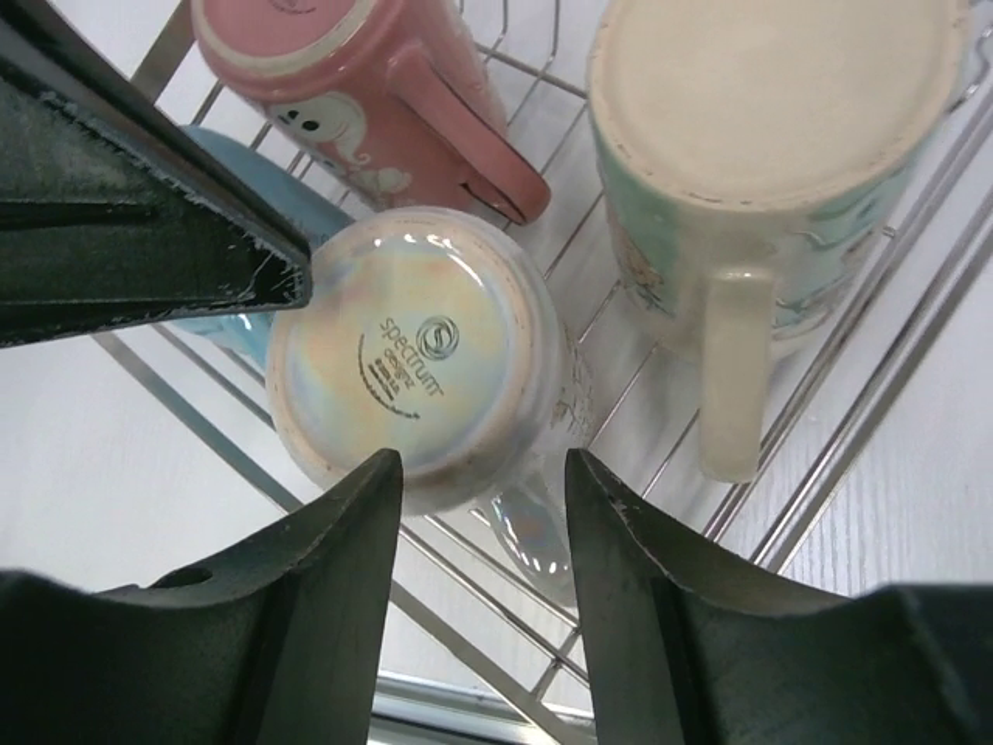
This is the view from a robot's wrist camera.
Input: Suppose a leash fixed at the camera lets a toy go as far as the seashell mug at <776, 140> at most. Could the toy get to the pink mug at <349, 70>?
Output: no
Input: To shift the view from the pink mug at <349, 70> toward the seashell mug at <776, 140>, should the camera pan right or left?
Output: right
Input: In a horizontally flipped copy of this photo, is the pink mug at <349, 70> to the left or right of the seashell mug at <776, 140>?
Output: right
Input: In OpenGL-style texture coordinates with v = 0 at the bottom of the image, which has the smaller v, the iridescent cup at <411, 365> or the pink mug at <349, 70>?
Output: the iridescent cup
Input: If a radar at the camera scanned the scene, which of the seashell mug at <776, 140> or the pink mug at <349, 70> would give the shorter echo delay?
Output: the seashell mug
